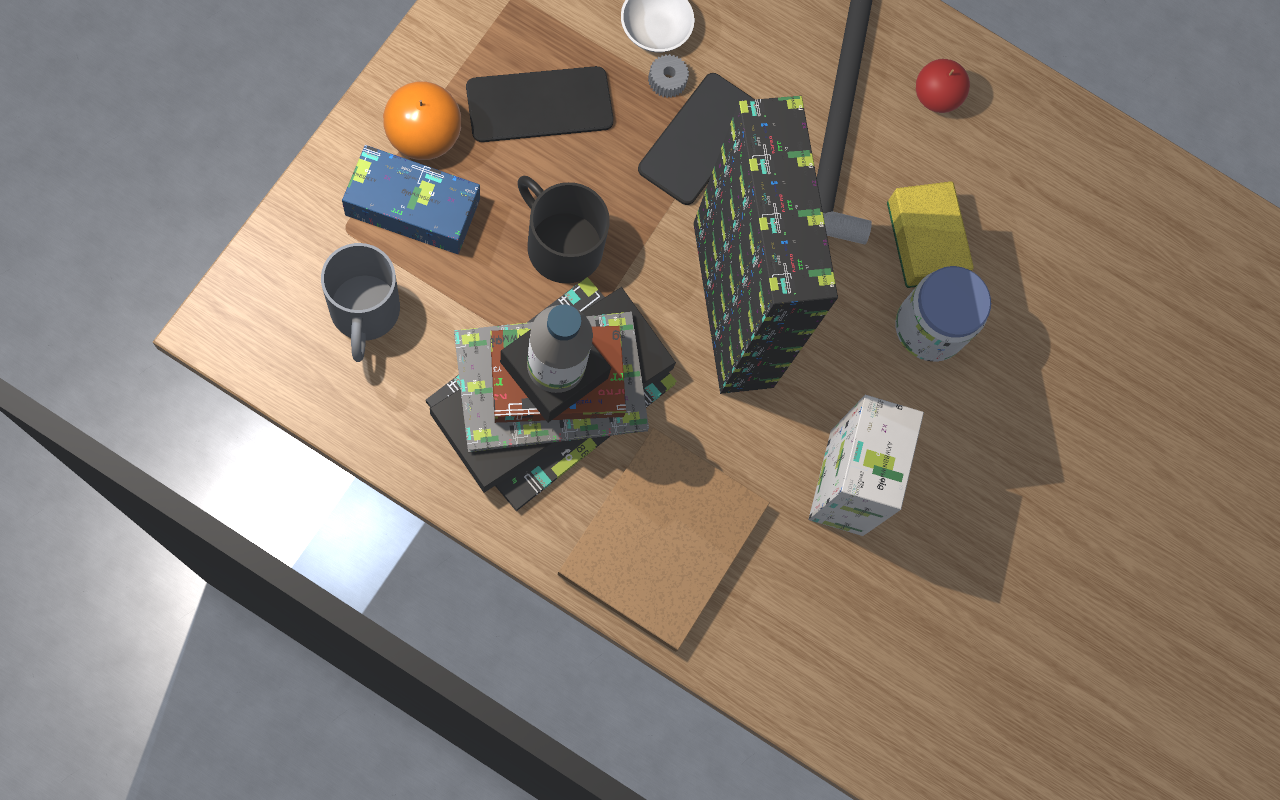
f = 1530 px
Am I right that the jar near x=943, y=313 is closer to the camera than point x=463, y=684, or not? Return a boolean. false
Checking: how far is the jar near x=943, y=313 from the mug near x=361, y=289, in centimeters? about 61 cm
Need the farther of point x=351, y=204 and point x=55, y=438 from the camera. point x=351, y=204
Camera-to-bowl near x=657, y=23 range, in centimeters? about 174 cm
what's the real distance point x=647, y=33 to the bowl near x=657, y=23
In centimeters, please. about 2 cm
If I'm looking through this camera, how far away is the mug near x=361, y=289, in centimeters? about 162 cm
